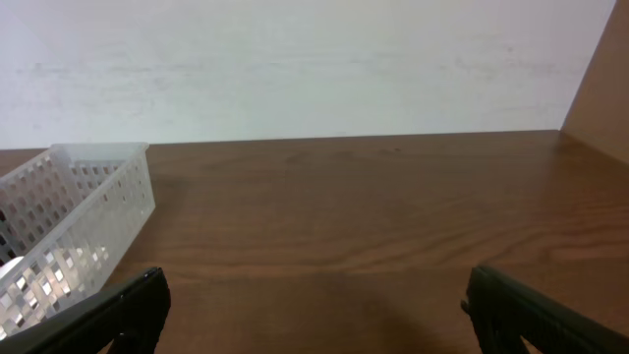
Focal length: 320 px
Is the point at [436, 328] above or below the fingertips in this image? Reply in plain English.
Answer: In the image, the point at [436, 328] is below the fingertips.
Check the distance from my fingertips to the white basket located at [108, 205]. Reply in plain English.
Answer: approx 290 millimetres
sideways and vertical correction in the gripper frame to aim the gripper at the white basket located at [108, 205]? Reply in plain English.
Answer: It's 198 millimetres to the left and 82 millimetres down.
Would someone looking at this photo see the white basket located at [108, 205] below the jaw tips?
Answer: No.
